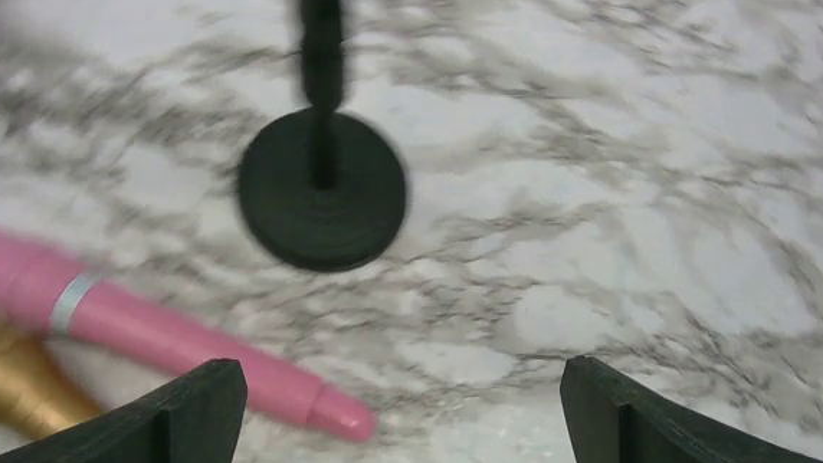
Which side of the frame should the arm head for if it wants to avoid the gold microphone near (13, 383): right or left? right
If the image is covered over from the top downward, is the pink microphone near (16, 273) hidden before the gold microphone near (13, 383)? yes
